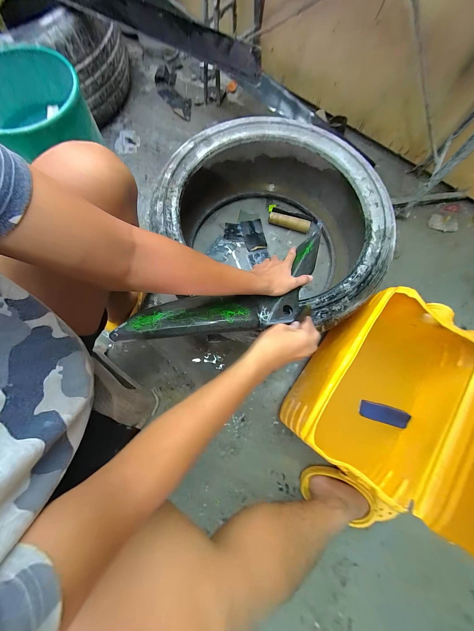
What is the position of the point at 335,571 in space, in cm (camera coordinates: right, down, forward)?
(24.2, 63.5, 54.2)

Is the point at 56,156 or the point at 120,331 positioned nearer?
the point at 56,156

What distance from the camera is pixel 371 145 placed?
34.70 inches

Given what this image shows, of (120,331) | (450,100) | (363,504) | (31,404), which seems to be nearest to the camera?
(31,404)

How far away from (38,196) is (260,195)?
2.405ft

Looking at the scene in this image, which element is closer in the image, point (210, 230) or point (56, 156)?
point (56, 156)

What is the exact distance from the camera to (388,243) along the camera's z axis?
1.653ft

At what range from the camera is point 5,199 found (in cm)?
15.5

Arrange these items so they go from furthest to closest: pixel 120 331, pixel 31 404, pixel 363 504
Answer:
1. pixel 363 504
2. pixel 120 331
3. pixel 31 404

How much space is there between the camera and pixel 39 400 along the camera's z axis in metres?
0.213

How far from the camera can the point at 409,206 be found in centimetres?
75.5

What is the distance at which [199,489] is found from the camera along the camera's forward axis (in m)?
0.558

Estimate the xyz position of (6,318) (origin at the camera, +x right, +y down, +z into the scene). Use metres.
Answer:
(-0.200, 0.002, 0.191)

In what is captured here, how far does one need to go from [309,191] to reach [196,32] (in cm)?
47.9

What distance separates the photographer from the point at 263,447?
607mm

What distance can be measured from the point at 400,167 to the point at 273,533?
122.2 centimetres

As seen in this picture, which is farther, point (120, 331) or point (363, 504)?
point (363, 504)

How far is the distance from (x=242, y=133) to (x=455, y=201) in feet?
2.747

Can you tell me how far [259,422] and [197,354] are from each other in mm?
261

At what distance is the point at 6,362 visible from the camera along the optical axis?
0.650 feet

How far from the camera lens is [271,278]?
424 mm

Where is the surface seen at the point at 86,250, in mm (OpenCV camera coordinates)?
(-142, -61, 207)

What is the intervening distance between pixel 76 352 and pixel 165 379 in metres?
0.404
